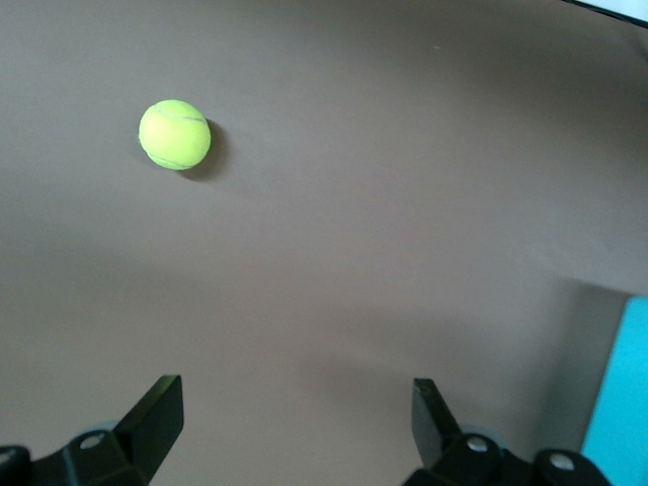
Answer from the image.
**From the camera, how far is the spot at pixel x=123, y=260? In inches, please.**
16.7

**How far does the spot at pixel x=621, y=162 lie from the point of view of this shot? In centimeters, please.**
39.3

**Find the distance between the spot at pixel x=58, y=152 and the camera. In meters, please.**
0.422

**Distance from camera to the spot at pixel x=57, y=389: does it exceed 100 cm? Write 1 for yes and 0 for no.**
0

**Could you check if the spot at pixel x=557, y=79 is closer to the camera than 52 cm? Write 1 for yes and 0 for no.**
1

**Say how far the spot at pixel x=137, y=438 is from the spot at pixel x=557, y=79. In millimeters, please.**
459

